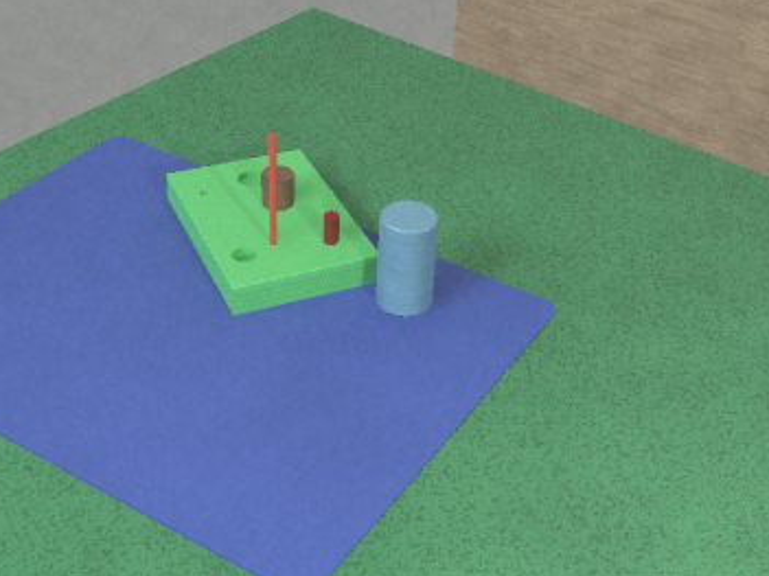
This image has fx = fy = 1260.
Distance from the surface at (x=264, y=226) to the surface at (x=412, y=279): 3.8 in
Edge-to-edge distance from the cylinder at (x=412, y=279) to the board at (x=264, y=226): 0.2 in
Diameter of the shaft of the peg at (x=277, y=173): 0.7 in
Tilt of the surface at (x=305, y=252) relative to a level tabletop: 0°
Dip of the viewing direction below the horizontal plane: 36°
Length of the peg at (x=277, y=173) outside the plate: 0.7 in
